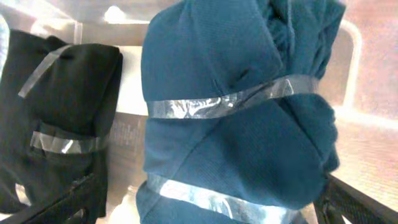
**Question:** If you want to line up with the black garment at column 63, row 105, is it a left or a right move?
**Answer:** left

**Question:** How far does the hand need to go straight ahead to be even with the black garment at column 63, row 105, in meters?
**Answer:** 0.088

